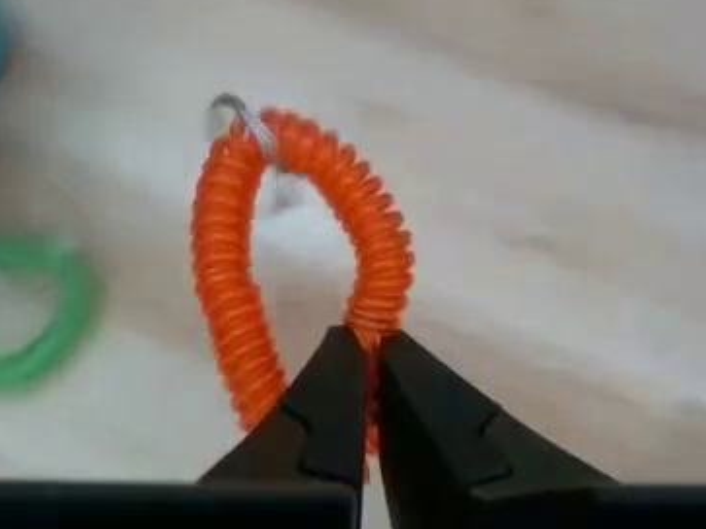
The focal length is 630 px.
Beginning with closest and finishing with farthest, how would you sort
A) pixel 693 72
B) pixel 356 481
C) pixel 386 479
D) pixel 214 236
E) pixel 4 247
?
pixel 356 481, pixel 386 479, pixel 214 236, pixel 4 247, pixel 693 72

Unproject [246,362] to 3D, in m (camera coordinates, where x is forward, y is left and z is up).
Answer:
(0.109, 0.019, -0.017)

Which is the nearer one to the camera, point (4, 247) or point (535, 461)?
point (535, 461)

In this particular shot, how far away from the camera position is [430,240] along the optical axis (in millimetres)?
181

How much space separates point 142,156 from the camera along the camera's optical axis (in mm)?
181

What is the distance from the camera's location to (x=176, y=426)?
16.9 cm

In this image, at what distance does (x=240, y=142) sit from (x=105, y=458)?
3.97 inches

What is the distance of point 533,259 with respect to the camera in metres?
0.182

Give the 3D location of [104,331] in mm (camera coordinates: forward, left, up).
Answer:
(173, 70, -19)

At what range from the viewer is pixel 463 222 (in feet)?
0.600

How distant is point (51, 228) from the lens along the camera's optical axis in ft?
0.579

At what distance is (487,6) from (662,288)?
3.84 inches

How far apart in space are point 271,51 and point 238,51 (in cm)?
1.0

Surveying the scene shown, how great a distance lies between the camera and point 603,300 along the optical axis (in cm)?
18.1

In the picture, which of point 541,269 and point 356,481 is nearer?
point 356,481

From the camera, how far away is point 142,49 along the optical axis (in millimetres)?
187

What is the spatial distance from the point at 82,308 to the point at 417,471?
12.8 centimetres
